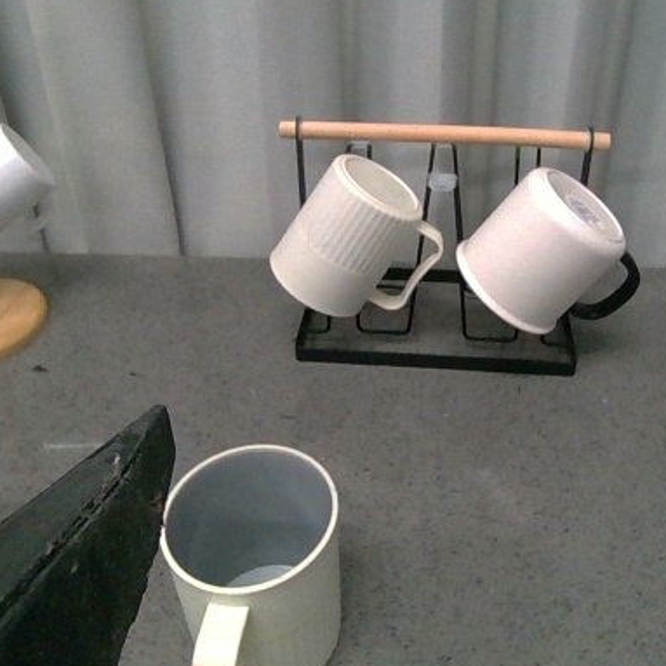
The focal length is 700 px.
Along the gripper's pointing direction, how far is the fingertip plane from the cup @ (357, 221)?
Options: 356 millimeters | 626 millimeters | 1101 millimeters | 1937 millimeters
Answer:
356 millimeters
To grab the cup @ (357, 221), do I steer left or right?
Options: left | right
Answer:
left
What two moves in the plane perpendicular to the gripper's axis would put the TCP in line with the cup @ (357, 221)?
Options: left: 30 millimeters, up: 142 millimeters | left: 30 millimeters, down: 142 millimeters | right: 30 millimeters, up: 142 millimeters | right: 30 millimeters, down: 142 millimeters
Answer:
left: 30 millimeters, down: 142 millimeters
